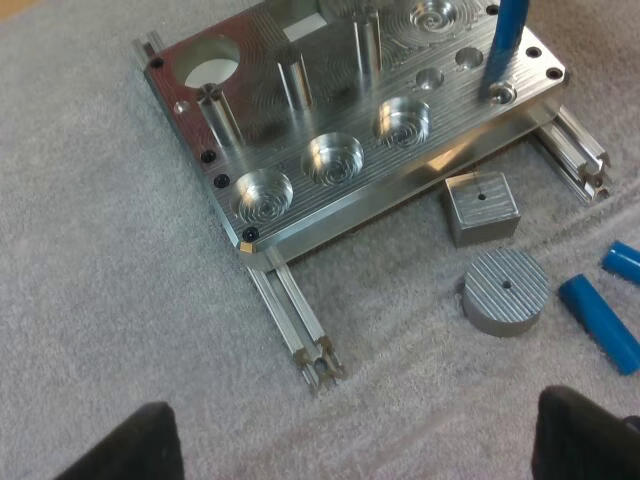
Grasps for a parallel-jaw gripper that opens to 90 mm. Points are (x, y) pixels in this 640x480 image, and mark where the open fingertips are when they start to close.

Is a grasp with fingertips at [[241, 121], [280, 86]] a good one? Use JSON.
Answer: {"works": false, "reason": "finger_hits_object"}

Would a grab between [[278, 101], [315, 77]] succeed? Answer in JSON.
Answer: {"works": true}

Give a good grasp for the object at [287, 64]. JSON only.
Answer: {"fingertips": [[268, 93], [324, 79]]}

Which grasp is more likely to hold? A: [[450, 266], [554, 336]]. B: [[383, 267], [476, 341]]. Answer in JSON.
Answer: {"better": "A", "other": "slips"}

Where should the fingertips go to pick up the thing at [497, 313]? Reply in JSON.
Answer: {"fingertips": [[447, 277], [557, 318]]}

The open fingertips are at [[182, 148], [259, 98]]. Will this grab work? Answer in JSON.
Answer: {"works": true}

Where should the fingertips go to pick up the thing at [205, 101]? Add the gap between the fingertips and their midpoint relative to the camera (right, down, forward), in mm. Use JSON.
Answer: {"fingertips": [[194, 135], [249, 110]], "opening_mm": 38, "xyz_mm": [-72, -83, 396]}

